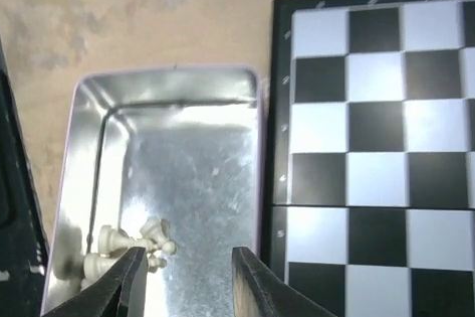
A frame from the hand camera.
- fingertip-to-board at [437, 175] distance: 16.4 cm
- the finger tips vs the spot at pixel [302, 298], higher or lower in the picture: higher
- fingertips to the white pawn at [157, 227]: 12.5 cm
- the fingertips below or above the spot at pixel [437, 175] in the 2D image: below
